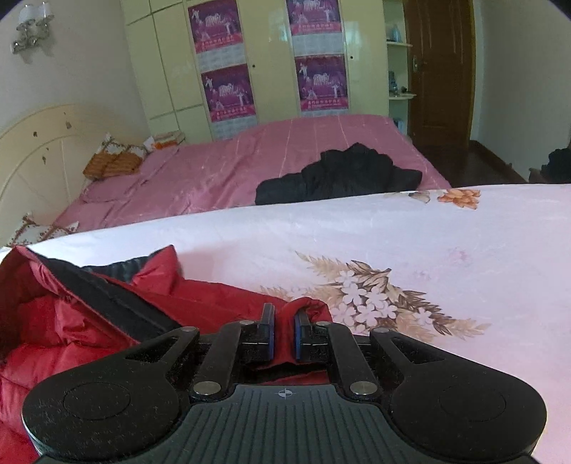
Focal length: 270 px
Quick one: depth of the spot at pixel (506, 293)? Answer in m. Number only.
0.20
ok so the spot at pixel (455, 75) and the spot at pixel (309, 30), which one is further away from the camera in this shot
spot at pixel (455, 75)
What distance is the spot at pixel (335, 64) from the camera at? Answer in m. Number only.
1.58
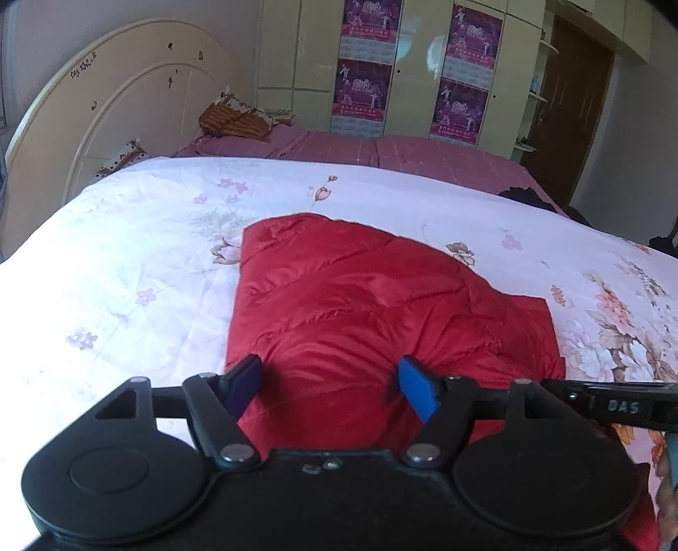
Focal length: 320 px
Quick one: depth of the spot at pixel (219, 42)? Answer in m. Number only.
1.09
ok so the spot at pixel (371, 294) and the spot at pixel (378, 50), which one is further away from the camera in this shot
spot at pixel (378, 50)
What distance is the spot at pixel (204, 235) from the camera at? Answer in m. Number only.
0.30
